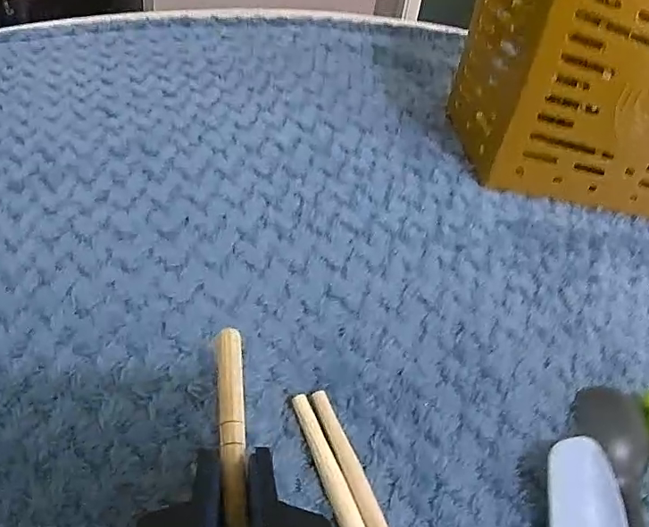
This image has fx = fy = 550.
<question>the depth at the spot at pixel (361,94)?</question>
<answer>around 11.8 in</answer>
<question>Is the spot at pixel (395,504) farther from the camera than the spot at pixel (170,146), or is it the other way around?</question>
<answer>the spot at pixel (170,146)</answer>
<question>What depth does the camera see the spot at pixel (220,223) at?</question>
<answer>around 8.3 in</answer>
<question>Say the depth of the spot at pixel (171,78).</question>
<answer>around 11.2 in</answer>
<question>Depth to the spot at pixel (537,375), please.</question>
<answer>around 7.4 in</answer>
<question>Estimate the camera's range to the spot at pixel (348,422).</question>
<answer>around 6.4 in</answer>
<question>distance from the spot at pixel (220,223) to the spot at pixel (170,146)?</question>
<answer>around 2.2 in</answer>
